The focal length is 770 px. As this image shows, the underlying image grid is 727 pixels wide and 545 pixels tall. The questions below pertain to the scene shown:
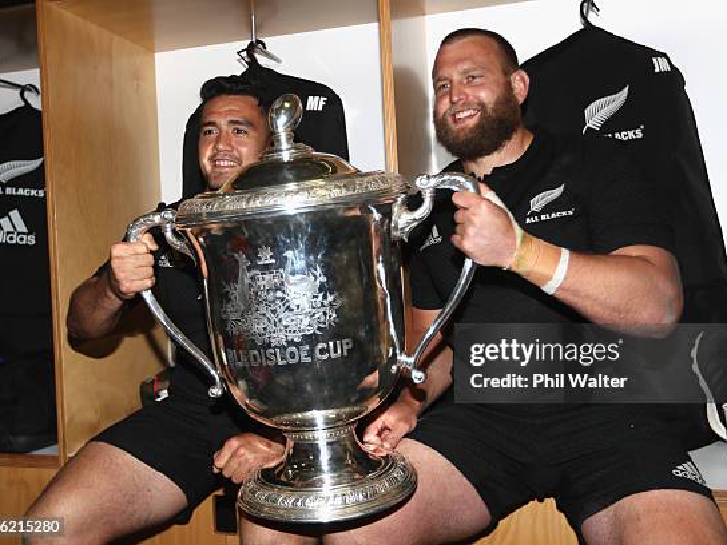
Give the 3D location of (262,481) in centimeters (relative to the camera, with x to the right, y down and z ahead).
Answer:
(-13, 28, 104)

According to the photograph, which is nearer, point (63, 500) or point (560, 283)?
point (560, 283)

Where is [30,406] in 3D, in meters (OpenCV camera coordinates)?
(-0.76, 0.31, 1.78)

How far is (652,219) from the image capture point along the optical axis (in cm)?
127

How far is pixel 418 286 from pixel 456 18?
2.40 feet

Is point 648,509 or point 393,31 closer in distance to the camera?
point 648,509

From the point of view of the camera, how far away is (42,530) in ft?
4.36

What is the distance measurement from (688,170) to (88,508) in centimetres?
133

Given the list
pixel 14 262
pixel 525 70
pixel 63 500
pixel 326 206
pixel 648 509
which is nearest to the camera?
pixel 326 206

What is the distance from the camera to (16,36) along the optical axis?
1.94 metres

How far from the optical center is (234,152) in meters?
1.63

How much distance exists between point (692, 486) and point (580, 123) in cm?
84

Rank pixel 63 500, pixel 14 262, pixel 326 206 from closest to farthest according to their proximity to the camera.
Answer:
1. pixel 326 206
2. pixel 63 500
3. pixel 14 262

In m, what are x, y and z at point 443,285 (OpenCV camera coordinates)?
(0.15, 0.02, 1.46)

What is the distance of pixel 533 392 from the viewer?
1338 mm

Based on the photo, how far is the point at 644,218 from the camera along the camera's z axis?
4.17 feet

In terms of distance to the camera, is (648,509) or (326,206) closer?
(326,206)

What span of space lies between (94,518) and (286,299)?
0.69m

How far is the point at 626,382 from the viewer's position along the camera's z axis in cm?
146

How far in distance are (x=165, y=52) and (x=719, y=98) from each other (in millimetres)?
1406

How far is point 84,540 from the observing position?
4.38 ft

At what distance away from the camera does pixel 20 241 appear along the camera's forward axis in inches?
80.3

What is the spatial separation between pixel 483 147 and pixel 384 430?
1.88 ft
